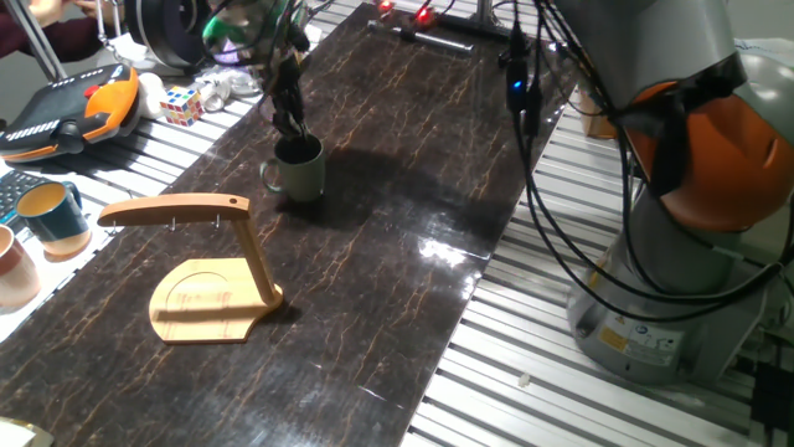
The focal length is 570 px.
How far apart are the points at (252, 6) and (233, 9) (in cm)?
2.4
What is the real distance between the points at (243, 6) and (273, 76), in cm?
11.8
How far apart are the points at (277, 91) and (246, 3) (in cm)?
14.8
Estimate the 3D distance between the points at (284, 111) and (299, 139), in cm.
6.9
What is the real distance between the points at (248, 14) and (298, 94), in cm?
18.6
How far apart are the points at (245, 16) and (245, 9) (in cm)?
1.1
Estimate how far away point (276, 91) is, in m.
0.859
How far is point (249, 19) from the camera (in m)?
0.761
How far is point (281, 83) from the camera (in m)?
0.852
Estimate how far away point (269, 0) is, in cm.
75.9
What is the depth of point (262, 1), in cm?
75.0
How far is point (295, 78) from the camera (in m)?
0.865
